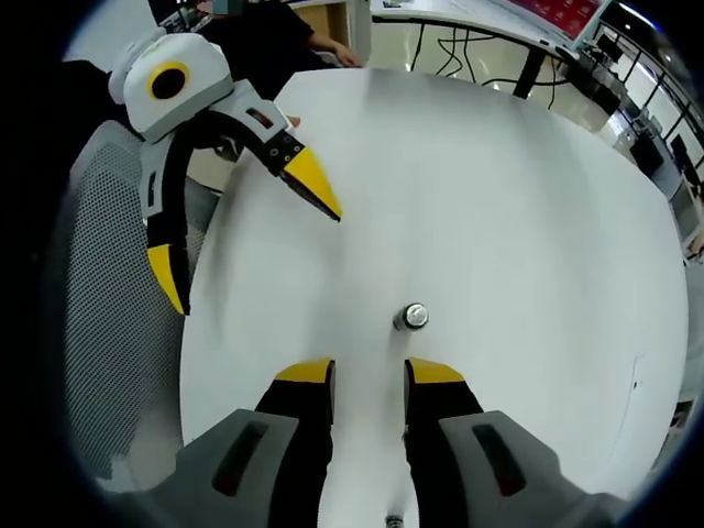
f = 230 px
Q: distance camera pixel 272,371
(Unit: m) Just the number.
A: 0.160
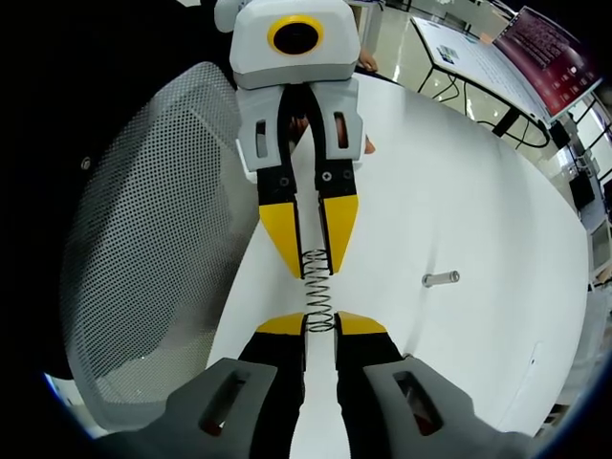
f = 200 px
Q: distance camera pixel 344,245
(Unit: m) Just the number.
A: 0.117
